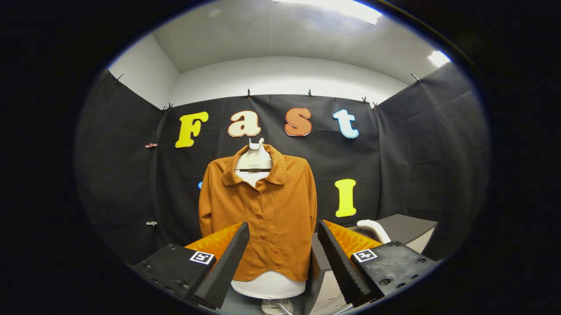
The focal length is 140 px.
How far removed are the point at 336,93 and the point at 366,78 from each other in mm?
875

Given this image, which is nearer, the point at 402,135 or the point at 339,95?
the point at 402,135

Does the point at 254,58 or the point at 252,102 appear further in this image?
the point at 254,58

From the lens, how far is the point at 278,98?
106.9cm

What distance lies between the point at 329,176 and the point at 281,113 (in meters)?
0.65

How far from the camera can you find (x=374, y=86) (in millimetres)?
1398

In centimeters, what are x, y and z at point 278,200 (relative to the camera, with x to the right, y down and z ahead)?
(-1.7, 14.3, 46.6)

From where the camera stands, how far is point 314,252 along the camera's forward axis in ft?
1.31

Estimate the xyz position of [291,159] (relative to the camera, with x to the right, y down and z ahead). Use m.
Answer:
(0.028, -0.015, 0.531)

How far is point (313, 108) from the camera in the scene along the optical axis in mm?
1085

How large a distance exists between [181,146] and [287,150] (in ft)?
2.67

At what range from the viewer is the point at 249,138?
954 millimetres

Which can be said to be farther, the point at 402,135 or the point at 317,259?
the point at 402,135

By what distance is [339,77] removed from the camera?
133.4cm

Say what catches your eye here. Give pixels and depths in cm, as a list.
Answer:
- shirt [262,218]: 44.3 cm

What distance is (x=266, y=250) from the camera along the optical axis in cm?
40.7

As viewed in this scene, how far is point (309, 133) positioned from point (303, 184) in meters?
0.64

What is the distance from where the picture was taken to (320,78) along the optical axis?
1274 millimetres
